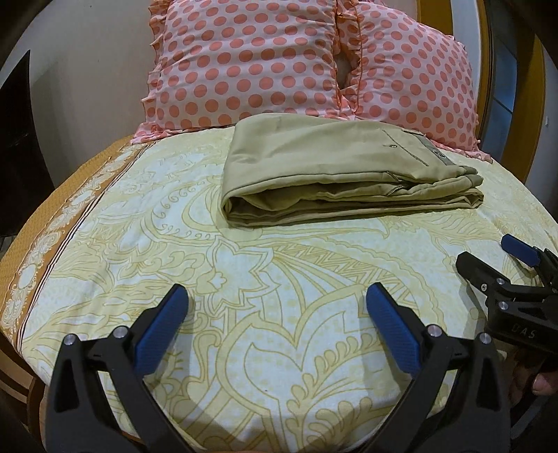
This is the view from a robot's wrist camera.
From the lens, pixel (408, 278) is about 11.5 cm away.
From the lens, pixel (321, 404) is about 6.7 cm away.
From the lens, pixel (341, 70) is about 41.8 cm away.
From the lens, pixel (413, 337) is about 6.0 cm away.
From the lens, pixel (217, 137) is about 32.7 cm away.
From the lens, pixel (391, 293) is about 10.8 cm away.
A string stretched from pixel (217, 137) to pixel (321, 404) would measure 36.5 cm.
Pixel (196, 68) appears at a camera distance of 32.3 cm.
